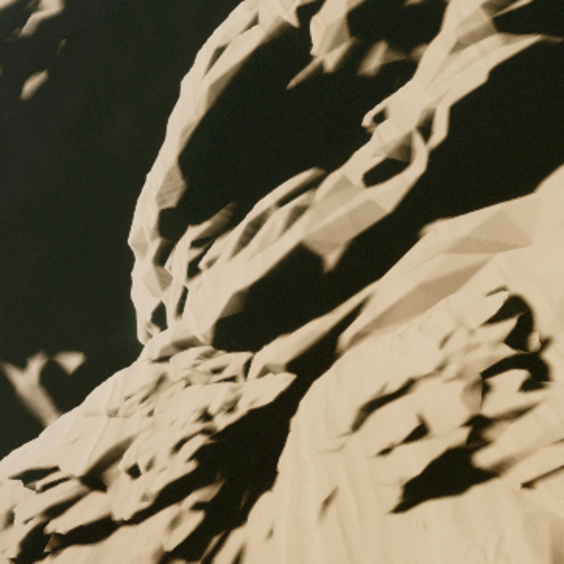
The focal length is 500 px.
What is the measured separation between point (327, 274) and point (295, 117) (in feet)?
16.9

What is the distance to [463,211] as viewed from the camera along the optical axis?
12.7 meters

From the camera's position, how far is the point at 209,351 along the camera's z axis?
15.4m

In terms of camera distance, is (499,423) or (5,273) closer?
(499,423)

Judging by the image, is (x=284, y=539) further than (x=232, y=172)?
No

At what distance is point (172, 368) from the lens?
15362 mm

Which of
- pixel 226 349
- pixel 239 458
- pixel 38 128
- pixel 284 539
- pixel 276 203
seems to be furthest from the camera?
pixel 38 128

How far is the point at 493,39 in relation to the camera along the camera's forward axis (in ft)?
39.3

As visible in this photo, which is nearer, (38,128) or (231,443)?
(231,443)

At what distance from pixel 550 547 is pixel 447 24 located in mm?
11937

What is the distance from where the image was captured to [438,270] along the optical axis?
40.1 feet

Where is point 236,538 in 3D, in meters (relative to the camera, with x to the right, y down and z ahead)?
(-0.99, 5.22, 11.18)

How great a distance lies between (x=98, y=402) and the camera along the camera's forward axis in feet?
51.6

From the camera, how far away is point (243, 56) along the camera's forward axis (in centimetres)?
1512

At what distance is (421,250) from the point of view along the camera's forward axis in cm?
1265

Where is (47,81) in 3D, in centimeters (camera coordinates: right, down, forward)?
(-1386, -1184, 2760)

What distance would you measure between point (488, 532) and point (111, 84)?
29322 mm

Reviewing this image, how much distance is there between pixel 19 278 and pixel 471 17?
2841 centimetres

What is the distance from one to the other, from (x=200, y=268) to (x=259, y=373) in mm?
4088

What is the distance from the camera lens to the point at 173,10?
29.3 m

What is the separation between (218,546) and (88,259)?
74.7 ft

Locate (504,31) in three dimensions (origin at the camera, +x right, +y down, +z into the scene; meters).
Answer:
(5.53, -6.26, 11.87)

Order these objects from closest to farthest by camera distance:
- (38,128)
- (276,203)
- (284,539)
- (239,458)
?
(284,539) < (239,458) < (276,203) < (38,128)
